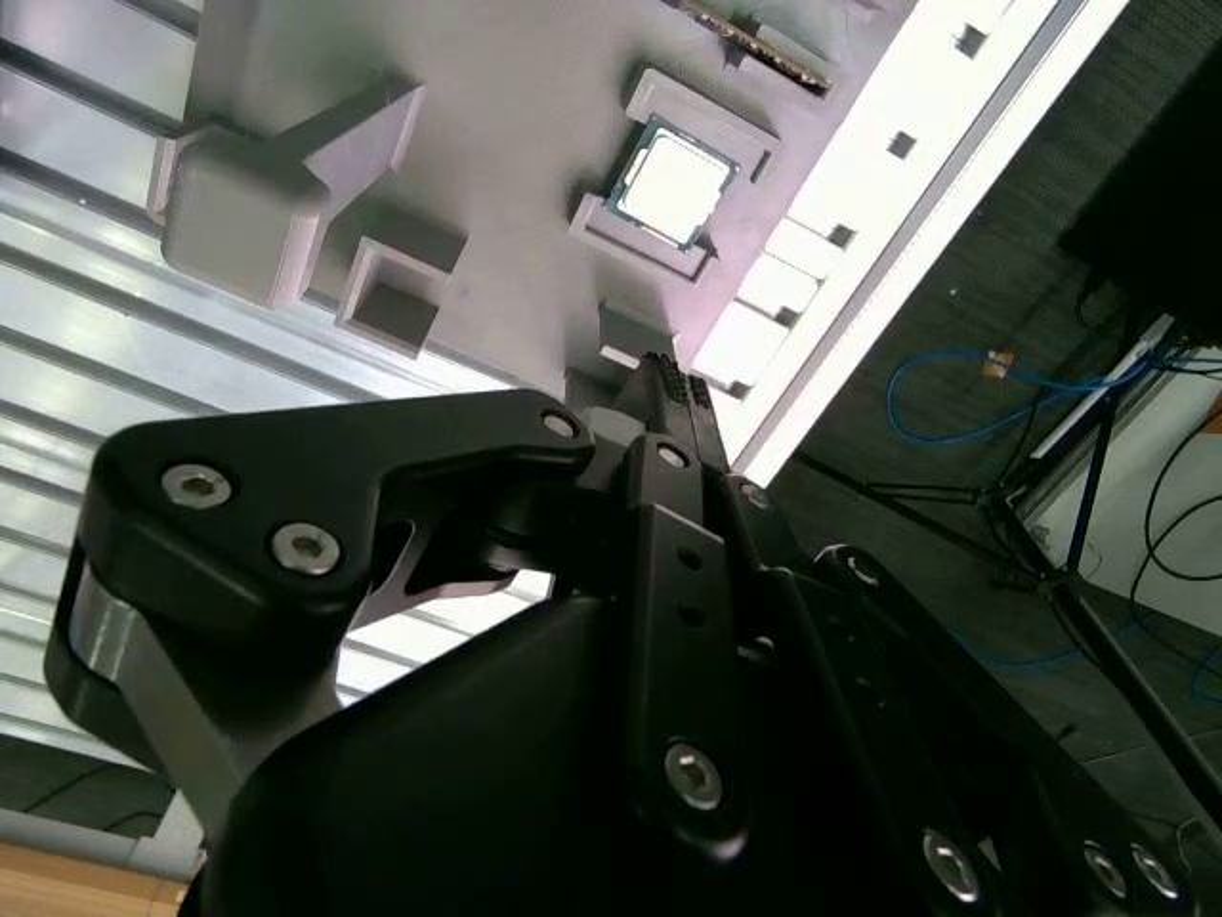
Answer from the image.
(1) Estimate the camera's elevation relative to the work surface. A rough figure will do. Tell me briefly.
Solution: The lens's height over the work surface is 30 cm.
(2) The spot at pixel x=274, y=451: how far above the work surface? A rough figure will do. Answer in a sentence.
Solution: The spot at pixel x=274, y=451 is 23 cm above the work surface.
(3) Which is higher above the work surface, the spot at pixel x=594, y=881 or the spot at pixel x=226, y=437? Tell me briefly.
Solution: The one that's higher is the spot at pixel x=594, y=881.
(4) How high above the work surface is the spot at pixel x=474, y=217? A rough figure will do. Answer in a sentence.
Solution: Relative to the work surface, the height of the spot at pixel x=474, y=217 is 0 cm.
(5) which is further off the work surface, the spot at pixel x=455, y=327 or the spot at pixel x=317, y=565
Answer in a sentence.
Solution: Of the spot at pixel x=455, y=327 and the spot at pixel x=317, y=565, the spot at pixel x=317, y=565 is higher.
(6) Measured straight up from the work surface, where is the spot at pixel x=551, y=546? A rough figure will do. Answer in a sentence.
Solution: Relative to the work surface, the height of the spot at pixel x=551, y=546 is 21 cm.
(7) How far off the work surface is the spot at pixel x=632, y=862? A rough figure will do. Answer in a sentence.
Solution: The spot at pixel x=632, y=862 is 27 cm above the work surface.
